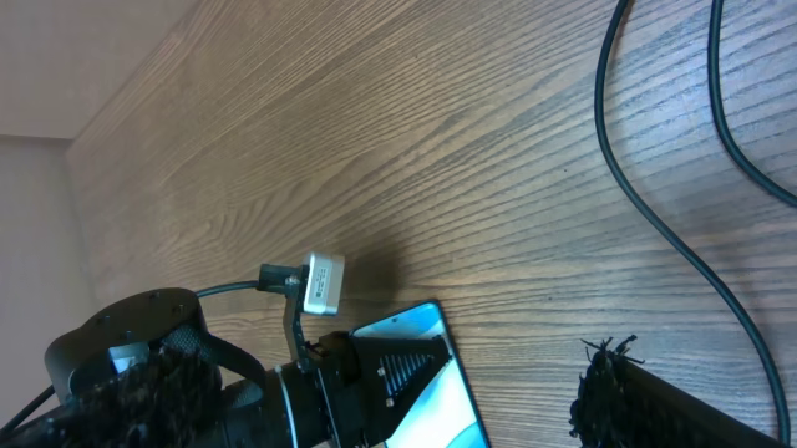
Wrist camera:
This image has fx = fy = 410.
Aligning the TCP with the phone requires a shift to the right.
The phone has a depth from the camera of 31.8 centimetres.
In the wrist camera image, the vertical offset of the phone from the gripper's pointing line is 20.6 centimetres down.
